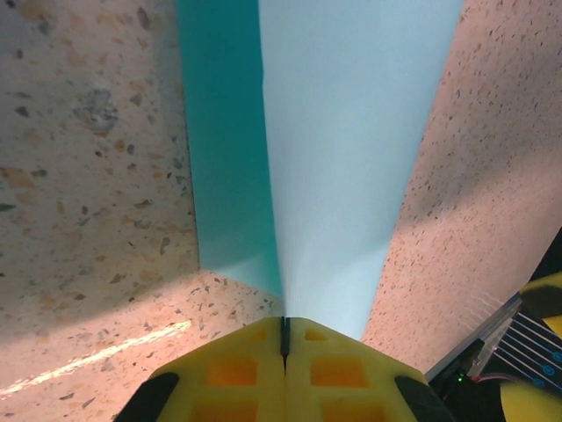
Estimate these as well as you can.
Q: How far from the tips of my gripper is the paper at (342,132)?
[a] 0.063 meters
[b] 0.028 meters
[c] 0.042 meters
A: a
